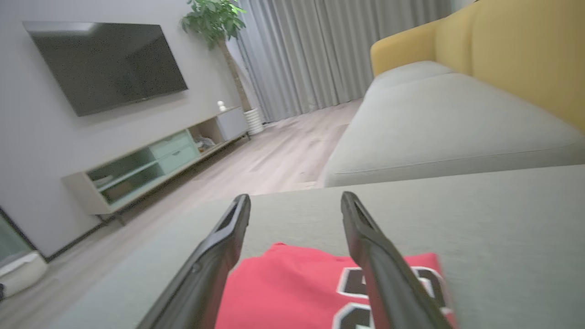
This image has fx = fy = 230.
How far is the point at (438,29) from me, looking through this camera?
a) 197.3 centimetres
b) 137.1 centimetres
a)

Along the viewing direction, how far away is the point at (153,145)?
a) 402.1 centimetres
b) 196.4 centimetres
b)

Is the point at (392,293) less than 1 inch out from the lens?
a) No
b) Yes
a)

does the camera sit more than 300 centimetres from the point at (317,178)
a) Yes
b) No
b)

